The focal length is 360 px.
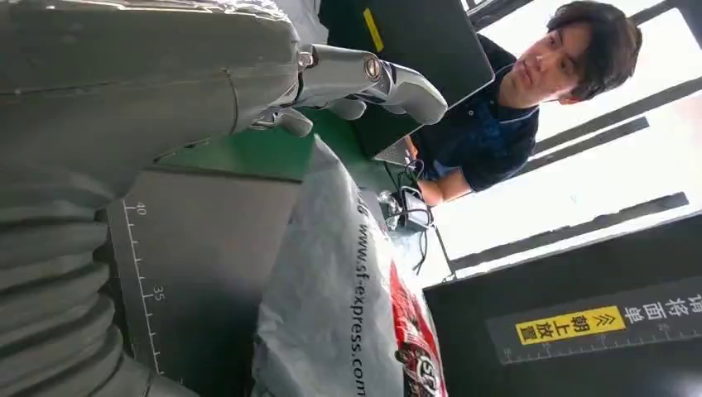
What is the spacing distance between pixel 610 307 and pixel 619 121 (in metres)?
2.465

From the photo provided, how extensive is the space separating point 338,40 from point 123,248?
48.5 centimetres

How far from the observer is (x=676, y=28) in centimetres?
213.2

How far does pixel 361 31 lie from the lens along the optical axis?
53.4 centimetres

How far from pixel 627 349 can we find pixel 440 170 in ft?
2.295

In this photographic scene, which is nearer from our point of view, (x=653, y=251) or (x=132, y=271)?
(x=132, y=271)

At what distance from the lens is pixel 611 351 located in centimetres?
30.6

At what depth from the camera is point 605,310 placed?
1.021ft

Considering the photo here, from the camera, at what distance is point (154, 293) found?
18.4 cm

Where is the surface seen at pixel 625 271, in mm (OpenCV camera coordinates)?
(235, 63, 307)

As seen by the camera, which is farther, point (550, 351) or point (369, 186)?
point (369, 186)

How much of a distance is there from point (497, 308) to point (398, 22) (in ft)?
1.278

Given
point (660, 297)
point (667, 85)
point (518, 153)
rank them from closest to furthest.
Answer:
point (660, 297), point (518, 153), point (667, 85)

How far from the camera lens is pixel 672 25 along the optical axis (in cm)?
214.4

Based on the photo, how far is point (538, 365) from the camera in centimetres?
33.1

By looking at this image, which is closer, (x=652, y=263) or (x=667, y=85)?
(x=652, y=263)

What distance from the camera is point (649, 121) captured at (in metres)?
2.183

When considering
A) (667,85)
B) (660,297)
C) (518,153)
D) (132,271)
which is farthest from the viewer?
(667,85)

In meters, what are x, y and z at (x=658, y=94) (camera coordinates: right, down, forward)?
(1.846, -0.647, 2.143)

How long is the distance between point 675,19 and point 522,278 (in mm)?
2784

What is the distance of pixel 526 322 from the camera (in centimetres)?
33.9

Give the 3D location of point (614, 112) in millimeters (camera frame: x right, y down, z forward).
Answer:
(1650, -566, 2244)

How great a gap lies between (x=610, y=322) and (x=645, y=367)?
0.040 meters
